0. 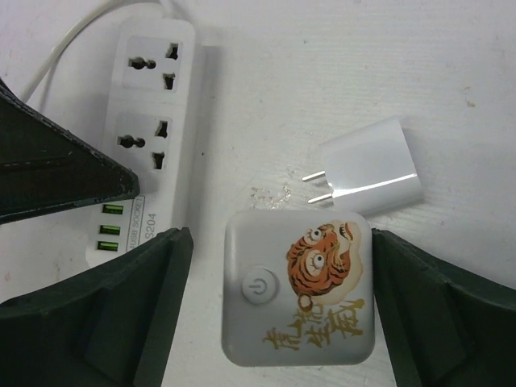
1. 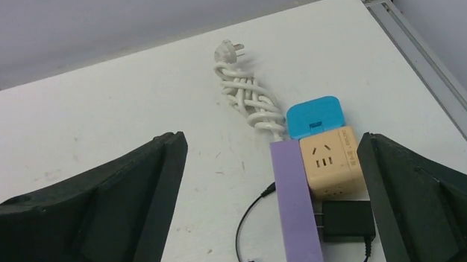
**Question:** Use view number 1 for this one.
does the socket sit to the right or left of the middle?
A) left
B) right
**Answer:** B

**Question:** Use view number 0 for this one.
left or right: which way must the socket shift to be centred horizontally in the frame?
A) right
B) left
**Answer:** A

